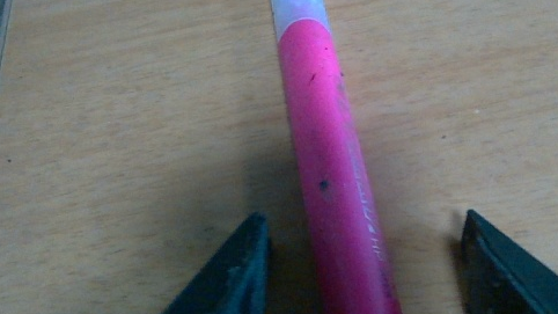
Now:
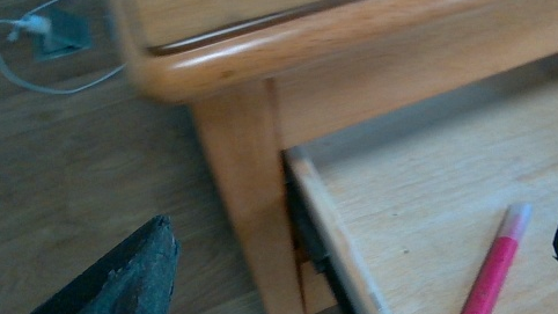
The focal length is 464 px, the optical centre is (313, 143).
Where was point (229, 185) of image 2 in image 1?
out of view
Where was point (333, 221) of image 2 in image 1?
out of view
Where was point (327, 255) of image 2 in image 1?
out of view
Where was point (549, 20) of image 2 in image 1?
out of view
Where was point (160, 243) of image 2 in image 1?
on the gripper
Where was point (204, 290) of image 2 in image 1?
out of view
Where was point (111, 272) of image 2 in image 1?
on the gripper
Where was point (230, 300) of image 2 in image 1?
out of view
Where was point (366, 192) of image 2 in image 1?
out of view
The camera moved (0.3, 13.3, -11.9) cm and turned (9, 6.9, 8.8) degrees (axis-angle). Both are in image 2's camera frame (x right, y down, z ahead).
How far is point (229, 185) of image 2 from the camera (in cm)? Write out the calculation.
Match in image 1: out of view, so can't triangulate
Depth ≈ 26.8 cm
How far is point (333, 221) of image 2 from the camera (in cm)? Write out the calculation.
Match in image 1: out of view, so can't triangulate
Depth ≈ 28.1 cm
